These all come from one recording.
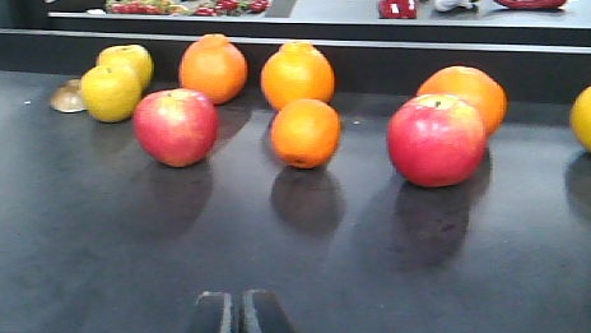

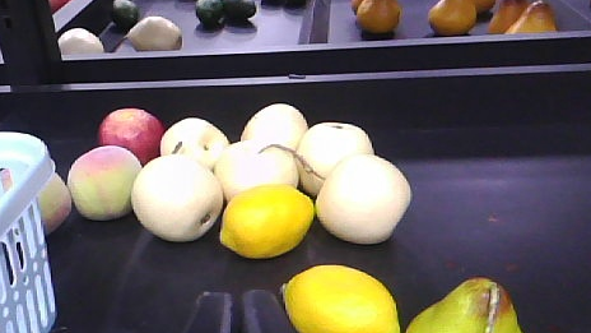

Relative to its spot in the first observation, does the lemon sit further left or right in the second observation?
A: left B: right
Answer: B
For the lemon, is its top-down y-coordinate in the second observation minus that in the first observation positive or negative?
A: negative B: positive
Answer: B
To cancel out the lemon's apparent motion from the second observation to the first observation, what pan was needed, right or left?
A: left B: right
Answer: A
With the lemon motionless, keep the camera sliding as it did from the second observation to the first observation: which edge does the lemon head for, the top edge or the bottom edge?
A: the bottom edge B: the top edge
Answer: B
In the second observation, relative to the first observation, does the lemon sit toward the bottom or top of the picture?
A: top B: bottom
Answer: B
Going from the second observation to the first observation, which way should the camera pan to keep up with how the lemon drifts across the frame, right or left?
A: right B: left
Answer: B
